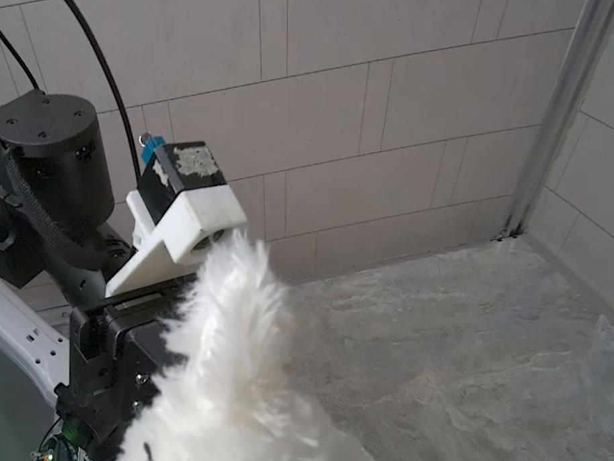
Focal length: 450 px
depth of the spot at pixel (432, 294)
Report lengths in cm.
80.4 cm
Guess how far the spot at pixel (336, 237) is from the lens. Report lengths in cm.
88.9 cm
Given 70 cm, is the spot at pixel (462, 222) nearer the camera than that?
No
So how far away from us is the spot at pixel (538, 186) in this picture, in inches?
36.7 in
